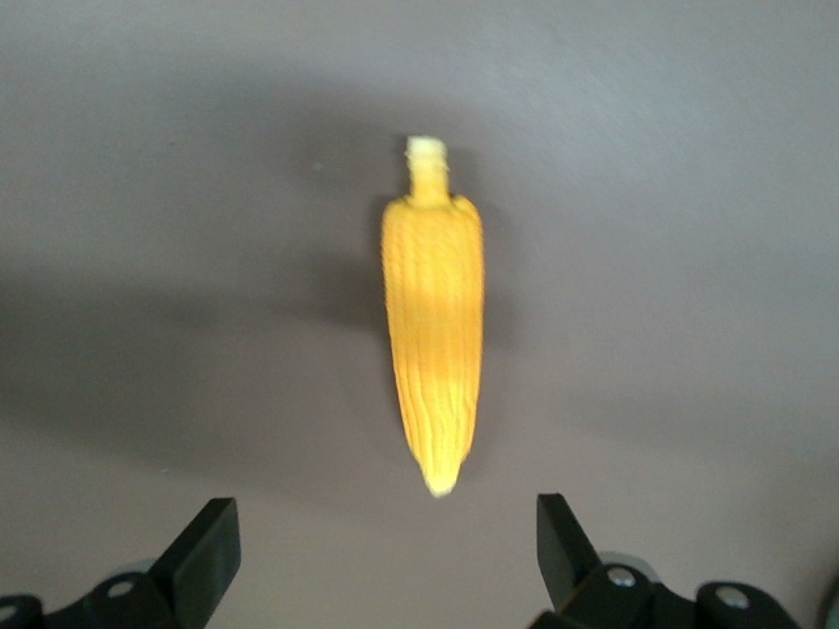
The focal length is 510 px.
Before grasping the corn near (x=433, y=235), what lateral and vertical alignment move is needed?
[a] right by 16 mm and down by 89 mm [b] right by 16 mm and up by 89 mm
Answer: [b] right by 16 mm and up by 89 mm
